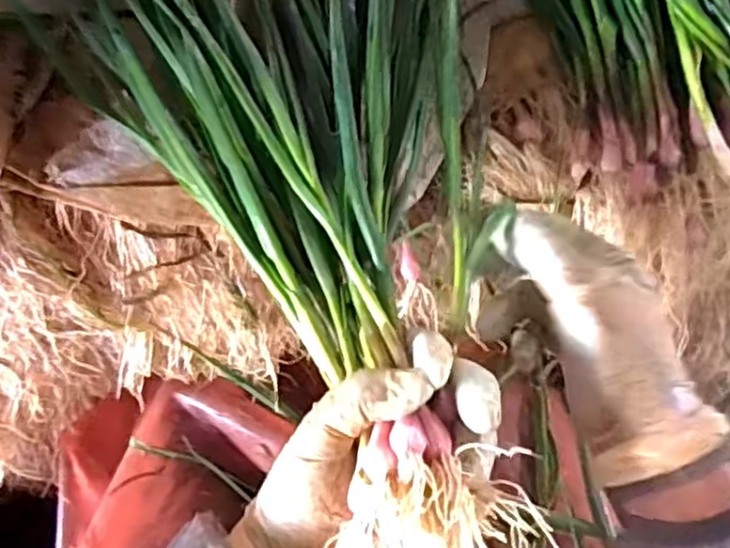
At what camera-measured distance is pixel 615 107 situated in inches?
17.03

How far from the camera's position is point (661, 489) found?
310 millimetres

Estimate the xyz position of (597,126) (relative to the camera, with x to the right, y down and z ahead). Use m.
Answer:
(0.139, -0.088, 0.436)

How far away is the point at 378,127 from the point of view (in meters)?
0.367

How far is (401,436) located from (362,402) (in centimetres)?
2.0

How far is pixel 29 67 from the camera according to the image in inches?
15.36

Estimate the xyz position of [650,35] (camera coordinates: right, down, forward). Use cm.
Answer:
(16.6, -13.9, 42.6)

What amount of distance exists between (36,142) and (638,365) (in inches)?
12.91

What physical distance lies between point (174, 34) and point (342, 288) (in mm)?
161

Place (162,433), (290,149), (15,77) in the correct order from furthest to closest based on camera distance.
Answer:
(162,433) → (15,77) → (290,149)

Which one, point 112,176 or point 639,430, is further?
point 112,176

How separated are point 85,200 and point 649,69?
0.329 metres

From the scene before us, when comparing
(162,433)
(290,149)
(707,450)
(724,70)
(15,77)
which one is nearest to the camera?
(707,450)

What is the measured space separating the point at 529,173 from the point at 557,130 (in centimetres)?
3.2

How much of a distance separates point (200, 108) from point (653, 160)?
259mm

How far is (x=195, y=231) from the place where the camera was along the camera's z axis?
15.87 inches

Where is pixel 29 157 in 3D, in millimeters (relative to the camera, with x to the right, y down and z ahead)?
(-183, -63, 391)

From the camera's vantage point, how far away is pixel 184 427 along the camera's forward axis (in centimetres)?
49.4

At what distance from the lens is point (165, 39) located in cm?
37.1

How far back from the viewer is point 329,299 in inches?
13.04

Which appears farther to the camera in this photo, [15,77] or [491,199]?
[491,199]

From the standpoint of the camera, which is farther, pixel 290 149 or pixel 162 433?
pixel 162 433

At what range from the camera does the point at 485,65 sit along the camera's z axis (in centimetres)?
44.3
